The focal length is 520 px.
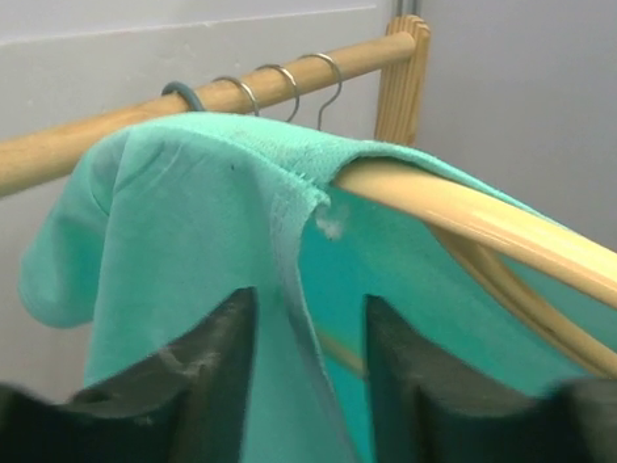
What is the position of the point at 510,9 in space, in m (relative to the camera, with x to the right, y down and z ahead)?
(0.247, -0.272, 0.629)

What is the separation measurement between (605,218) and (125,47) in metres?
0.58

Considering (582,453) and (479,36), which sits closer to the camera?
(582,453)

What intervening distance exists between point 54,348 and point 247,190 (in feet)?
1.92

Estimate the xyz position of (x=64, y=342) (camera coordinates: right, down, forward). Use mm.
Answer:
(-298, 137, 626)

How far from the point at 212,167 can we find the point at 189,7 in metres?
0.49

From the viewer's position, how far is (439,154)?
0.79m

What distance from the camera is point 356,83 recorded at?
753mm

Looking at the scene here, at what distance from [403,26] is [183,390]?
51.8cm

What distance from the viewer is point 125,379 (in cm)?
8.2

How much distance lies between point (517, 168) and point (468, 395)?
674 millimetres

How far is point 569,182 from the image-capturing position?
63.7cm

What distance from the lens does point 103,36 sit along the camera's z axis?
0.52 metres

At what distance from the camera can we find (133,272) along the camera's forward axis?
16.9 cm

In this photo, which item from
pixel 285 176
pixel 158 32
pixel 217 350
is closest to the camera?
pixel 217 350

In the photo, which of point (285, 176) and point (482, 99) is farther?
point (482, 99)

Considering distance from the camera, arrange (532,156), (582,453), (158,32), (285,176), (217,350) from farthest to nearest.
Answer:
(532,156)
(158,32)
(285,176)
(217,350)
(582,453)

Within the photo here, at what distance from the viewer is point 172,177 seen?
15.2cm

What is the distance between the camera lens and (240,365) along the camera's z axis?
0.388ft

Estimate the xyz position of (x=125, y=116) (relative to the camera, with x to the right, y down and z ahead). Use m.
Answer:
(-0.109, -0.069, 0.308)

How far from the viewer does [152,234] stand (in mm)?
161

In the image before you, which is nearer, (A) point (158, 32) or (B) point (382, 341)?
(B) point (382, 341)

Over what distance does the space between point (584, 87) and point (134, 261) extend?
0.59 metres
